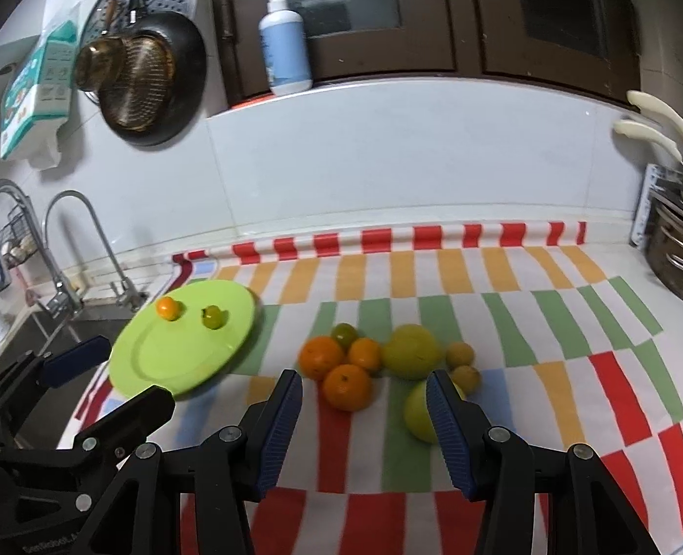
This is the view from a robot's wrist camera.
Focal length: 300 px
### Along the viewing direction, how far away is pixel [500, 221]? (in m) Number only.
0.397

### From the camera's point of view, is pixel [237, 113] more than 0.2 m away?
Yes

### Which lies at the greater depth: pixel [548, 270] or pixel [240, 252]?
pixel [240, 252]

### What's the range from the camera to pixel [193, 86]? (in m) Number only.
0.326

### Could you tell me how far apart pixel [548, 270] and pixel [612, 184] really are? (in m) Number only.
0.230

